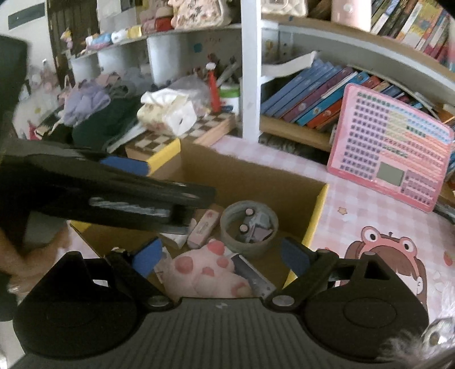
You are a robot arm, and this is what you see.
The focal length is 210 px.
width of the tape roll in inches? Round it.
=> 3
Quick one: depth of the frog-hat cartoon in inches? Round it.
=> 11
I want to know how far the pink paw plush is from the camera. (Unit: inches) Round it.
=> 8
